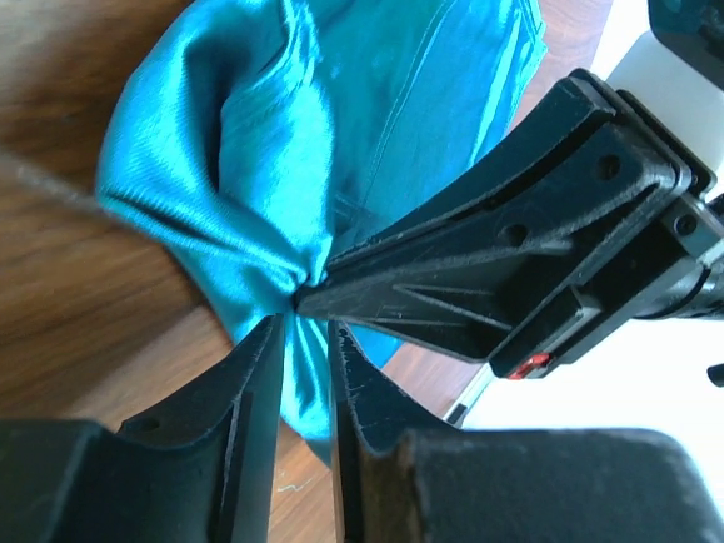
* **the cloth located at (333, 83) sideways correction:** 0.9 cm to the right
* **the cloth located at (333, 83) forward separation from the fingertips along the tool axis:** 7.1 cm
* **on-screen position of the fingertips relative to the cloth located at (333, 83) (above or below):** below
